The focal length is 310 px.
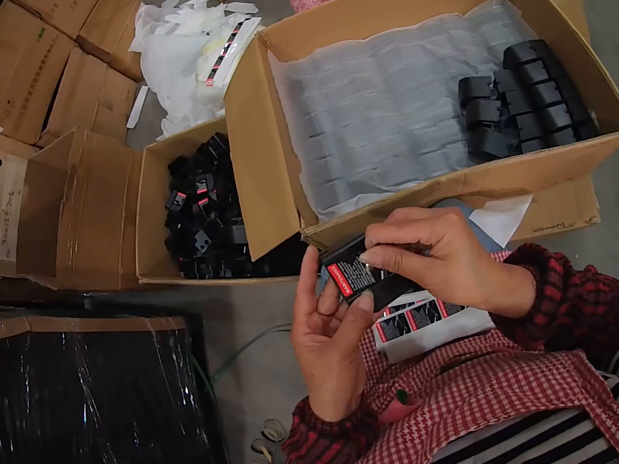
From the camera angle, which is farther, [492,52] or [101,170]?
[101,170]

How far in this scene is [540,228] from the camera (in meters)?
0.554

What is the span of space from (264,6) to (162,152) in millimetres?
893

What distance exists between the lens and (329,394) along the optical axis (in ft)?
0.797

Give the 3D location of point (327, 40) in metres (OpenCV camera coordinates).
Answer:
(0.040, -0.472, 0.653)

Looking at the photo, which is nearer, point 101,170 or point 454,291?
point 454,291

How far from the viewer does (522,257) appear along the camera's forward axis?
258mm

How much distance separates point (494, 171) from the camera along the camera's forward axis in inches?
16.31

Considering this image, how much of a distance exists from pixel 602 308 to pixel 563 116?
44.5cm

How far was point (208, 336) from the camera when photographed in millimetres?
1063

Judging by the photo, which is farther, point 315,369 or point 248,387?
point 248,387

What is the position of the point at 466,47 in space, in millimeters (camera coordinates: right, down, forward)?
(371, -443, 571)

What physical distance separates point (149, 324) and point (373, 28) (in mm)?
1038

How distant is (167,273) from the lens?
3.413 ft

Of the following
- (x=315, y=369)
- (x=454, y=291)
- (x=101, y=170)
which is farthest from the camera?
(x=101, y=170)

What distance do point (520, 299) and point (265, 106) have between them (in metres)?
0.528

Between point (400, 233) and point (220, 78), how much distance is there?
836mm

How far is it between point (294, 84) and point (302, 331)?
62.0 cm

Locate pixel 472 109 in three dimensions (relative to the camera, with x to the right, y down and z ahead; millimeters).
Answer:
(334, -253, 536)

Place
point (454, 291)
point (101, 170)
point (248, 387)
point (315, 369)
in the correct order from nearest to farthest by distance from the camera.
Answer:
point (454, 291) < point (315, 369) < point (101, 170) < point (248, 387)

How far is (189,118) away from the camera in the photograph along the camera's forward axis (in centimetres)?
106.6

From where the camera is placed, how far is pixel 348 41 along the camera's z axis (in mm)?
662

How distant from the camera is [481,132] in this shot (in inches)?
20.39
